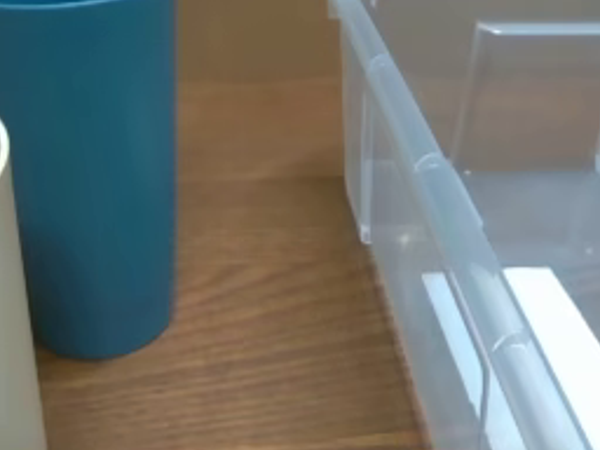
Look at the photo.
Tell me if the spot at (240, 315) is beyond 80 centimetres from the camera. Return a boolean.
False
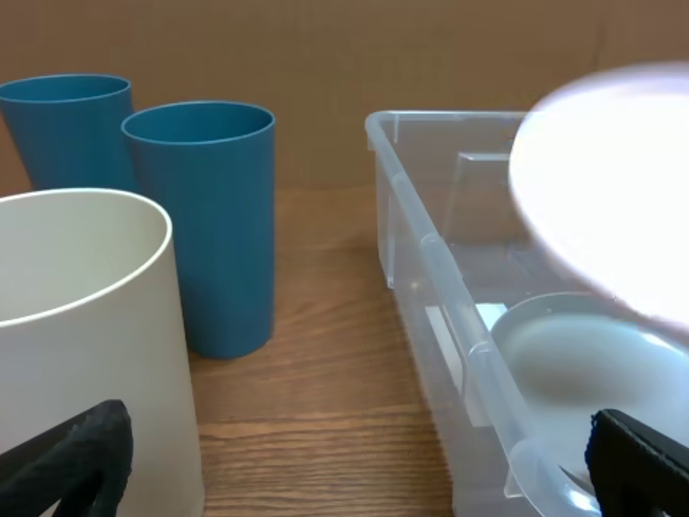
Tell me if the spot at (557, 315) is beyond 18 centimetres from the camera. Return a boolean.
True
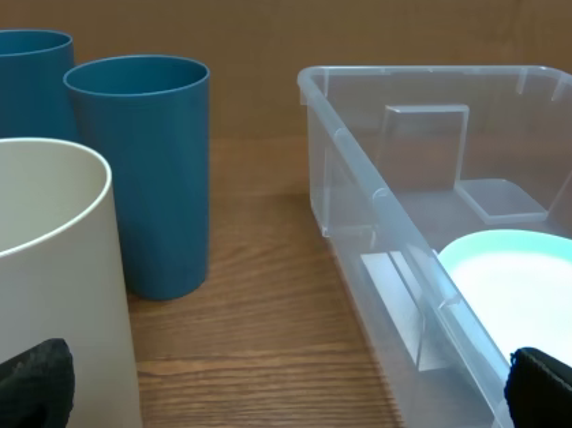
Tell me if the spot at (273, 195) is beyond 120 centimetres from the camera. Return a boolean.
False
